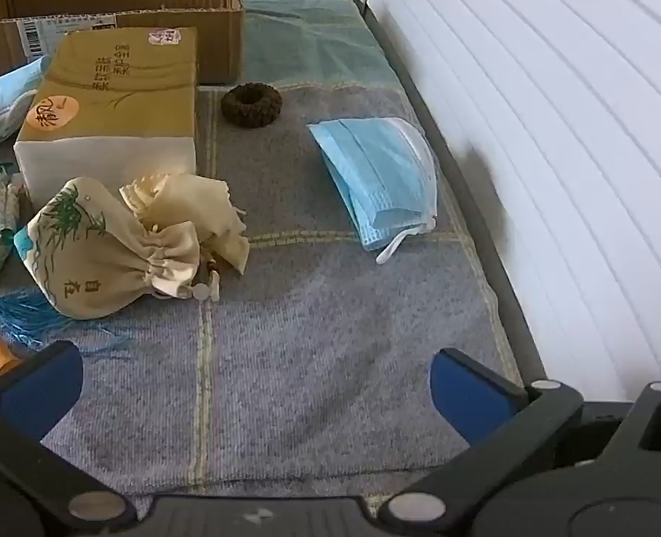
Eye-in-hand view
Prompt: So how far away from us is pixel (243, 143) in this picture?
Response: 34.2 centimeters.

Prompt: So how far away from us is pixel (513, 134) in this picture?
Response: 30.5 centimeters.

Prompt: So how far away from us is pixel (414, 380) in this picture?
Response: 25.0 centimeters.

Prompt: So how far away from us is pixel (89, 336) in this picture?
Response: 24.0 centimeters.

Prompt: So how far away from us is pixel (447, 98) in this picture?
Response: 39.3 centimeters.

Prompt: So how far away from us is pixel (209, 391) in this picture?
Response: 23.3 centimeters.

